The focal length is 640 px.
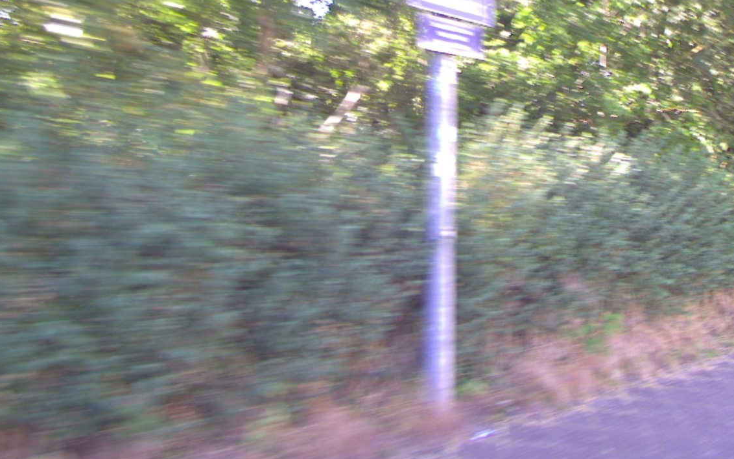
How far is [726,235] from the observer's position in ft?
20.8

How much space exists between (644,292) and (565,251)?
4.76 ft

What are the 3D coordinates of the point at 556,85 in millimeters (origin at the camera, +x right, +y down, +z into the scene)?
(1995, -1446, 6566)

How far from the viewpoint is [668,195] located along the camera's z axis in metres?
5.55

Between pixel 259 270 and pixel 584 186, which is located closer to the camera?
pixel 259 270

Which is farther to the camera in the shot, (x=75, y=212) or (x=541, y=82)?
(x=541, y=82)

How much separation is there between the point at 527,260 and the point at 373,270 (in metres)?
1.24

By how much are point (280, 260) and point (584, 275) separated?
264cm

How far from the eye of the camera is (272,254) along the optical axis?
3.68 metres

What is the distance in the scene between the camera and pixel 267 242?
3628mm

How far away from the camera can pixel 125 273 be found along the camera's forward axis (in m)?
2.99

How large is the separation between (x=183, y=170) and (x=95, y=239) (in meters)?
0.58

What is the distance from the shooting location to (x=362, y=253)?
3.95 m

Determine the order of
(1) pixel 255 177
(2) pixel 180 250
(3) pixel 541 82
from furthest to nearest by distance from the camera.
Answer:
(3) pixel 541 82 > (1) pixel 255 177 > (2) pixel 180 250

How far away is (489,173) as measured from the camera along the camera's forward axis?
430cm

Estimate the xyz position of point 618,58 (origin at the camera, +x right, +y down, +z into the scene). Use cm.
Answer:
(267, -174, 655)

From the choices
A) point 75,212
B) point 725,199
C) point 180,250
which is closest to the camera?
point 75,212

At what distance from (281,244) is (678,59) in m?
5.82

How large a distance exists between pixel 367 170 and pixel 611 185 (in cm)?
222

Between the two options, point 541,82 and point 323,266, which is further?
point 541,82

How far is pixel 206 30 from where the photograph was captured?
4.87 metres

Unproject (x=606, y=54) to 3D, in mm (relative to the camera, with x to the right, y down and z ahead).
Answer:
(2727, -1914, 7047)

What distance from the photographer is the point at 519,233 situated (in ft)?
15.8
